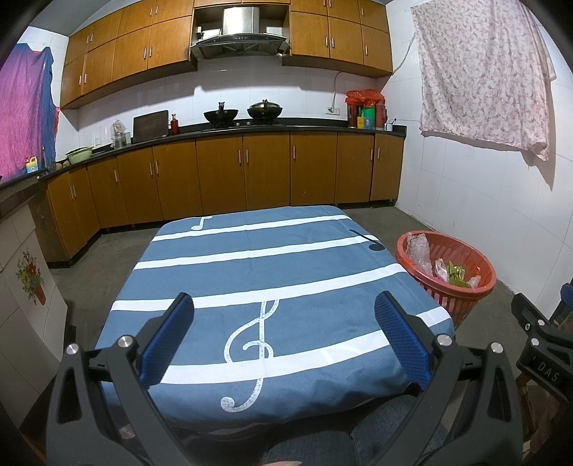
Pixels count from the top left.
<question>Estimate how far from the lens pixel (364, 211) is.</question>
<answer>6.6 feet</answer>
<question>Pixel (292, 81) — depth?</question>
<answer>6.1 feet</answer>
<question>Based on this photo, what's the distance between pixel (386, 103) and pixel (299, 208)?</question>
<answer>6.9 feet</answer>
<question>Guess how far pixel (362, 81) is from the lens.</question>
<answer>6.4 feet</answer>
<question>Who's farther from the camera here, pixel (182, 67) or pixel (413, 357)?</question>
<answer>pixel (182, 67)</answer>
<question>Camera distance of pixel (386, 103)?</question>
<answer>6.2 feet</answer>
